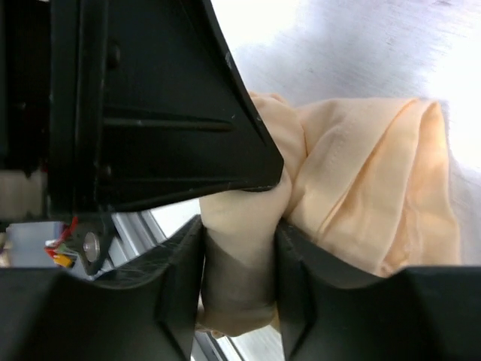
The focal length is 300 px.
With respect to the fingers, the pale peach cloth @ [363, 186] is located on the right.
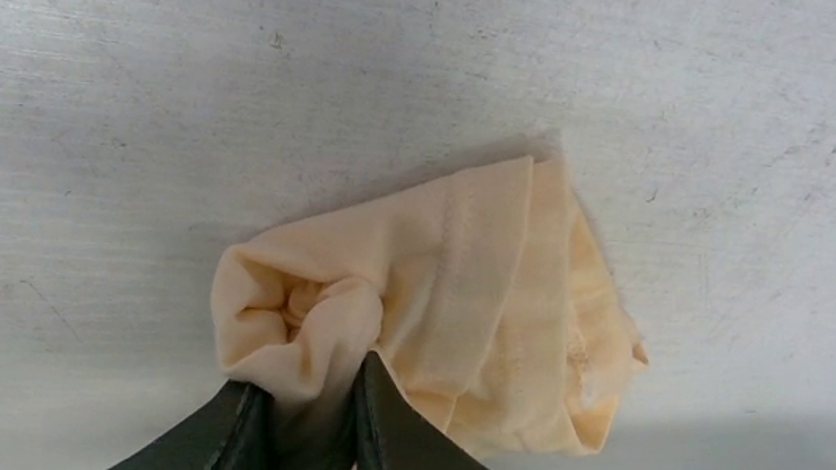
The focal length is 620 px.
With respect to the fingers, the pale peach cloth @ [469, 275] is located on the right.
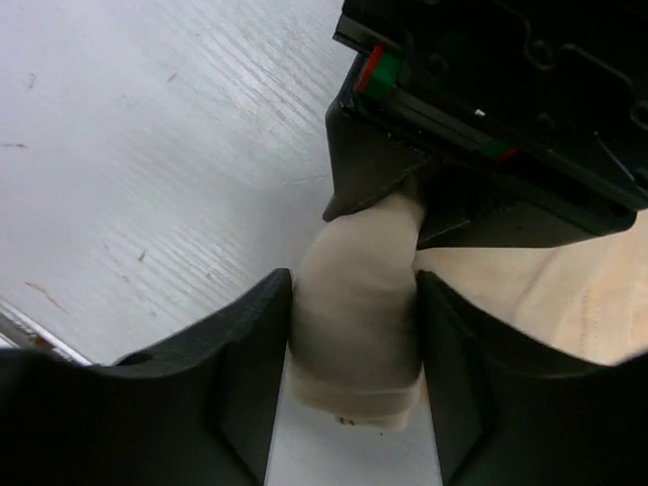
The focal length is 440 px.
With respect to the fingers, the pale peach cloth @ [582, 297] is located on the right.
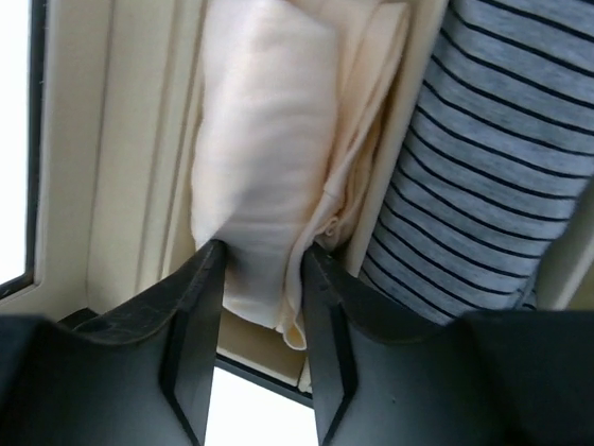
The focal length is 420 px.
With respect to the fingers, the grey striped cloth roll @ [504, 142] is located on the right.
